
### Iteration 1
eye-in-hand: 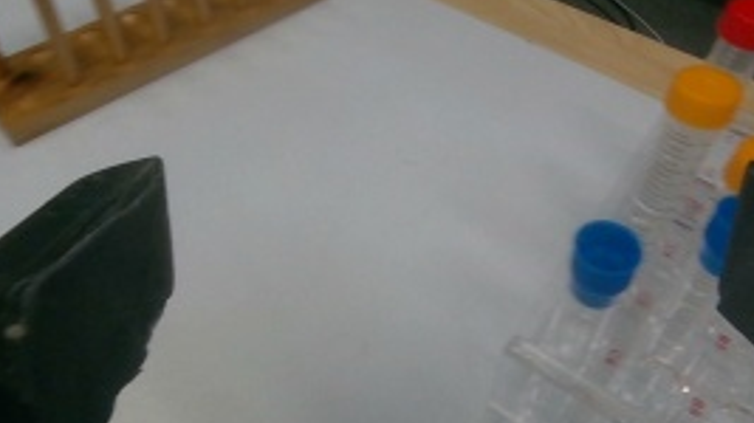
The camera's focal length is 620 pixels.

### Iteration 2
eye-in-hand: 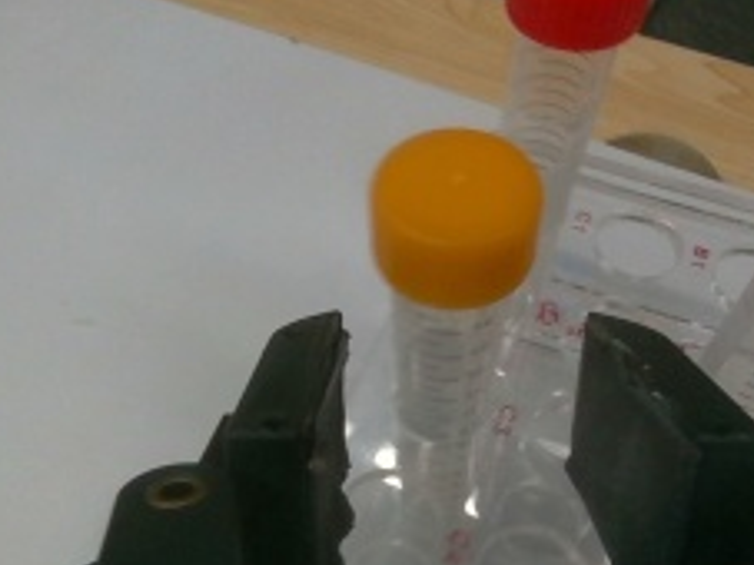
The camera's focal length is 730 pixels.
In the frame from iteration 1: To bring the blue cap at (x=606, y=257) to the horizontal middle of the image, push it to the left.
